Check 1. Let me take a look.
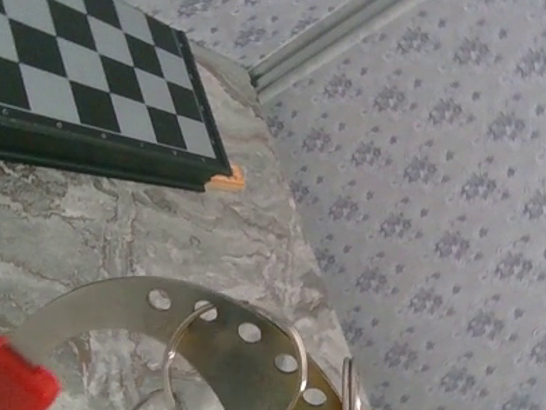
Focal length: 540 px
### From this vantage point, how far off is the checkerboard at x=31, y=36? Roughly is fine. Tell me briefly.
Roughly 44 centimetres from the viewpoint.

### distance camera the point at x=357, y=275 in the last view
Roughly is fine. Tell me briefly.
79 centimetres or so.

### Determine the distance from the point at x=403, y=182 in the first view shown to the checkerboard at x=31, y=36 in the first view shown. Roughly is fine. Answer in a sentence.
They're about 50 centimetres apart.

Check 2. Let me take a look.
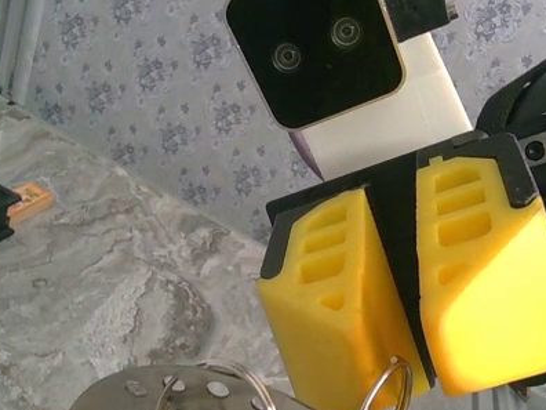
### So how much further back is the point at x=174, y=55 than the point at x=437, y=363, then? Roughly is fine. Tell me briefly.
By about 65 centimetres.

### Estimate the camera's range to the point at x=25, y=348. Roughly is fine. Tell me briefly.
Looks like 44 centimetres.

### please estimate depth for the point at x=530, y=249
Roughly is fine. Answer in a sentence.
It's 9 centimetres away.

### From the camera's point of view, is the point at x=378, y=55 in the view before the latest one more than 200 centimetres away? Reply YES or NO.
NO

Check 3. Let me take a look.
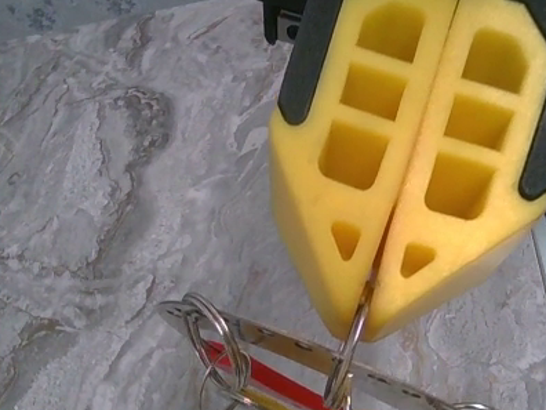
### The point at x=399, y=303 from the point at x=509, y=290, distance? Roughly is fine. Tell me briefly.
Somewhere around 27 centimetres.

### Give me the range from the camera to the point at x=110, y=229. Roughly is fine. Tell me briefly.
Looks like 45 centimetres.

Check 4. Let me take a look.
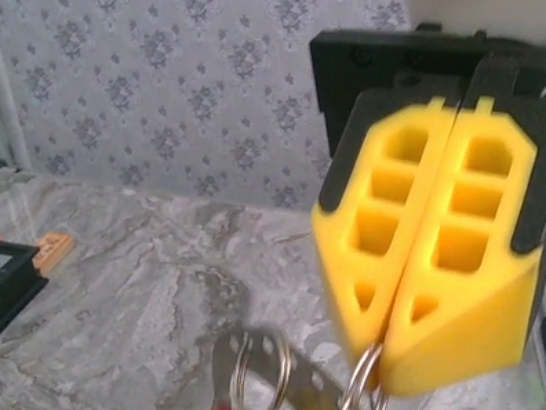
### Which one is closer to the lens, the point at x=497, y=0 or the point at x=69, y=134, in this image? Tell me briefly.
The point at x=497, y=0, it seems.

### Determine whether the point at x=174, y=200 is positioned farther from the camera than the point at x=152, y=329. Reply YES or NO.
YES

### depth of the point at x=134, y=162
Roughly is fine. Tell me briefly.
Maybe 83 centimetres.

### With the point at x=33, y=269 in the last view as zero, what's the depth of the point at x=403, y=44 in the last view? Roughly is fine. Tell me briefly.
About -41 centimetres.

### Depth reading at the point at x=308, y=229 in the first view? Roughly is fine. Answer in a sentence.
It's about 85 centimetres away.

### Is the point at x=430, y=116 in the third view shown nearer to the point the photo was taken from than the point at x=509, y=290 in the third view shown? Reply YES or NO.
YES

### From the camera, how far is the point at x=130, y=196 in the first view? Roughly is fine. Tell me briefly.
Somewhere near 51 centimetres.

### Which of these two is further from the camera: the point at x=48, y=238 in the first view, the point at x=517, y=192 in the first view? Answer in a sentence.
The point at x=517, y=192 in the first view, it's more distant.

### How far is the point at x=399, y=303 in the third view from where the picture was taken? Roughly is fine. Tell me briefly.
Maybe 9 centimetres.

